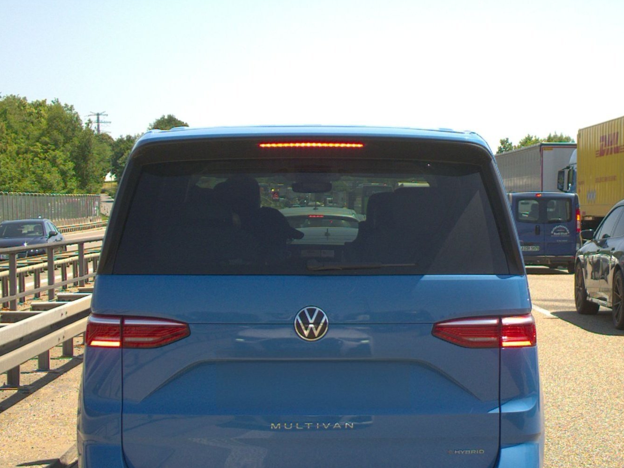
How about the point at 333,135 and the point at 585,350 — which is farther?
the point at 585,350

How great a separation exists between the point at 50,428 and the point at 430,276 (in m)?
5.20

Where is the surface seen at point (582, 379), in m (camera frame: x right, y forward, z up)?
(2.45, 14.49, -1.31)

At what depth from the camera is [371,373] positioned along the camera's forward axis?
6.13 m

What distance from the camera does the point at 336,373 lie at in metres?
6.11

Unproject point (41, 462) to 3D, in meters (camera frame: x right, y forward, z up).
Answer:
(-1.56, 9.31, -1.31)

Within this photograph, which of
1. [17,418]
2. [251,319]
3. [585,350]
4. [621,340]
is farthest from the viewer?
[621,340]

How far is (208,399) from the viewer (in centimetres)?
612

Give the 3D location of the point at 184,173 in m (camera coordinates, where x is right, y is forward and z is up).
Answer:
(-0.49, 6.22, 0.23)

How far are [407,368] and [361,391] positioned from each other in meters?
0.20

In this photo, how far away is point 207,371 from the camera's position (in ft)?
19.9

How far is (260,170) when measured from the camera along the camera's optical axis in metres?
6.24

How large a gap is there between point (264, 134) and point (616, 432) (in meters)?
5.51

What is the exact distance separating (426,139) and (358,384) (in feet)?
3.32

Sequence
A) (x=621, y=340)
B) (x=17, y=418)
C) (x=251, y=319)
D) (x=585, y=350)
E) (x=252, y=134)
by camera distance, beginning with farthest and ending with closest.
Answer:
(x=621, y=340) → (x=585, y=350) → (x=17, y=418) → (x=252, y=134) → (x=251, y=319)

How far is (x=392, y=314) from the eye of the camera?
605 cm

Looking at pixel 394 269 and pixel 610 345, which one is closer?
pixel 394 269

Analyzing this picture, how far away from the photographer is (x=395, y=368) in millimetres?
6090

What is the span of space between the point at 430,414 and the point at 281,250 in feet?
2.80

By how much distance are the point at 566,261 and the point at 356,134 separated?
32.1 metres

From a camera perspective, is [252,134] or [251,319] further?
[252,134]

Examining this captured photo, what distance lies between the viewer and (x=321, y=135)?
6.61 meters

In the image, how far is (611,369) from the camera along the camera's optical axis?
15.4 meters
